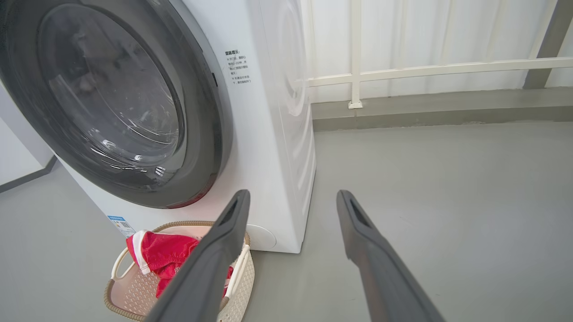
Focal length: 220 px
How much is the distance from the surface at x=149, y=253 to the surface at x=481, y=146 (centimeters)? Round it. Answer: 125 centimeters.
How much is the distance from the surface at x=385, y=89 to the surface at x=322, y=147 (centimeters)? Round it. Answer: 61 centimeters.
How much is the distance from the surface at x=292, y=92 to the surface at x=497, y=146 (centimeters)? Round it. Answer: 94 centimeters.
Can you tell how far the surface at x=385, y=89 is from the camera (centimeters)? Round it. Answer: 133 centimeters.
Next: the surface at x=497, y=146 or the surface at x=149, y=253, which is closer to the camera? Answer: The surface at x=149, y=253.
